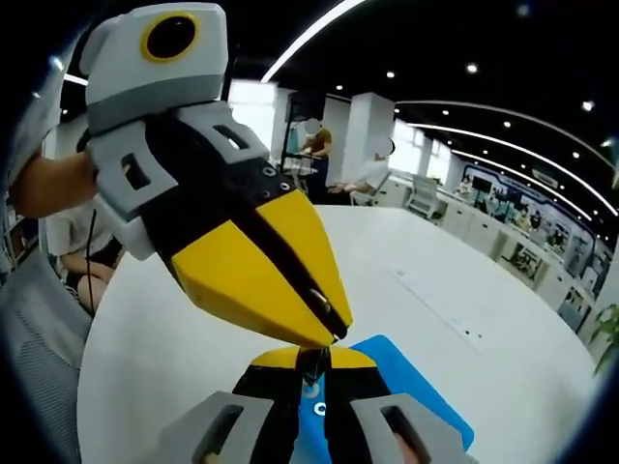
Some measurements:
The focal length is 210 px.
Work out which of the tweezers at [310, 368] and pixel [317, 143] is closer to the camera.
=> Should be the tweezers at [310, 368].
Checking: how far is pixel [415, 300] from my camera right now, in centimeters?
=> That's 34.5cm.
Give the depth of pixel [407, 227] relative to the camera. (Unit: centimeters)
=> About 73.7cm.
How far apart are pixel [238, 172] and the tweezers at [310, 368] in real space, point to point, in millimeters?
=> approx 92mm
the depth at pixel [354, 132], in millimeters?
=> Maybe 3493mm.
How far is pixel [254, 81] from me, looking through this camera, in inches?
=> It's about 125.7in away.
